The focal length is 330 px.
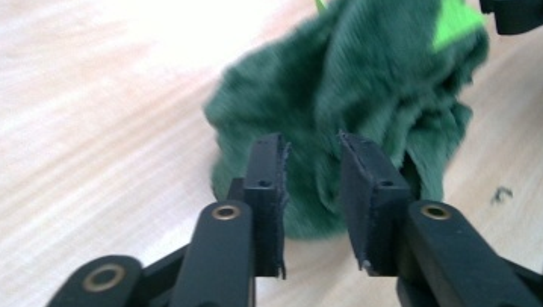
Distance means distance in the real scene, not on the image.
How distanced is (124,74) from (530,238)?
0.28m

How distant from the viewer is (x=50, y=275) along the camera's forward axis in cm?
16.4

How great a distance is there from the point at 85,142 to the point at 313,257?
0.497ft

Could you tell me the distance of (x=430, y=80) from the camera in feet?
0.43

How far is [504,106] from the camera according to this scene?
23.7cm

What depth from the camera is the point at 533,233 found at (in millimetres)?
192

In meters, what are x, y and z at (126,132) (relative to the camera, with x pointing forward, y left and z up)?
(0.205, 0.091, 0.013)

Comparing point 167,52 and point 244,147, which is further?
point 167,52

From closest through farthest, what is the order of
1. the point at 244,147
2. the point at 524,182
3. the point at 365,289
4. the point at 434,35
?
the point at 434,35 → the point at 244,147 → the point at 365,289 → the point at 524,182

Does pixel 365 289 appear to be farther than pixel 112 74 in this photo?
No

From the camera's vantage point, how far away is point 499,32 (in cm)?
16.5

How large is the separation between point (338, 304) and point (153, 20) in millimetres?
238

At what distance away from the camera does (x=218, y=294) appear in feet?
0.16

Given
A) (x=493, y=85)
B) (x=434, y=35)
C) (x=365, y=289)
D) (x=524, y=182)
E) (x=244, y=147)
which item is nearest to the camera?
(x=434, y=35)

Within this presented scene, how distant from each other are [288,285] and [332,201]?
0.06 meters

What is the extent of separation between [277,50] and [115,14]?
0.528ft

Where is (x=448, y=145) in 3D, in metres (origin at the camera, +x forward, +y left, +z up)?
(0.179, -0.098, 0.004)

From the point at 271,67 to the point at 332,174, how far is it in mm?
66

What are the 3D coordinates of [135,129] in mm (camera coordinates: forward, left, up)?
(207, 86, 15)

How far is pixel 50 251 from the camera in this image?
0.17 m

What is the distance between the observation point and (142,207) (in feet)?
0.60

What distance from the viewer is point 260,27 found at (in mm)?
259

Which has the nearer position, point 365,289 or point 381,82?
point 381,82
